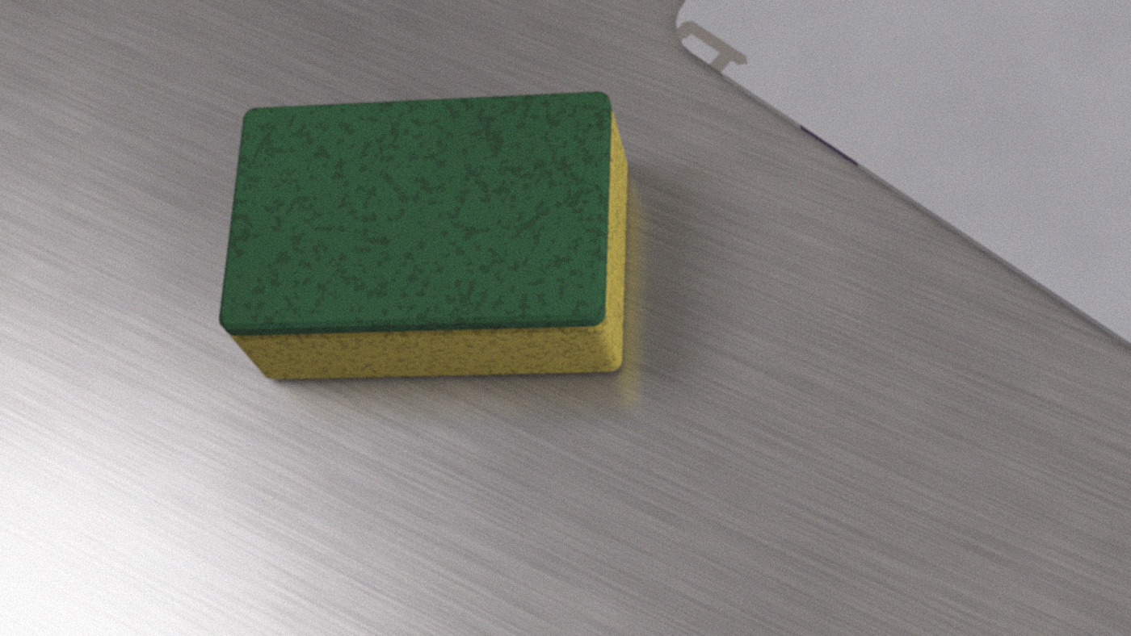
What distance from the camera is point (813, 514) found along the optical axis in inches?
16.17

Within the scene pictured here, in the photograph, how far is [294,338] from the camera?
0.419 metres

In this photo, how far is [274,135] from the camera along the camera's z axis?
1.417ft

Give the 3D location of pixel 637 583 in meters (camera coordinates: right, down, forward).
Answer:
(0.016, 0.061, 0.411)

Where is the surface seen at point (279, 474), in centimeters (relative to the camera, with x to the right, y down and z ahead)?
(-6.9, 3.8, 43.6)

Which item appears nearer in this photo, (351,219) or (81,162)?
(351,219)

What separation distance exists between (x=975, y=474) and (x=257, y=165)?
182 mm

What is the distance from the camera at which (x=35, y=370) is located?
1.501 feet

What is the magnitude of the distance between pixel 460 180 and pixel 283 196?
43mm

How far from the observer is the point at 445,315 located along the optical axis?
15.98 inches

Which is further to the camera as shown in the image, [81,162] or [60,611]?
[81,162]

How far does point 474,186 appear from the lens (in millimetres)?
418

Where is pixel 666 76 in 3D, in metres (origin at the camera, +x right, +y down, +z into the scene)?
(0.026, -0.062, 0.462)

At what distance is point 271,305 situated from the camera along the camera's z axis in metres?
0.414

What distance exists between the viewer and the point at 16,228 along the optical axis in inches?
18.71

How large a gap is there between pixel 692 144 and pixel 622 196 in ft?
0.085

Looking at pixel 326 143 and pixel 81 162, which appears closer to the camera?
pixel 326 143

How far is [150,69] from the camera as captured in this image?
0.488 m

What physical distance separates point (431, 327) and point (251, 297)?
0.043 m

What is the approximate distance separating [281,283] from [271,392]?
0.040m

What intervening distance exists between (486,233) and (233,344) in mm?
80
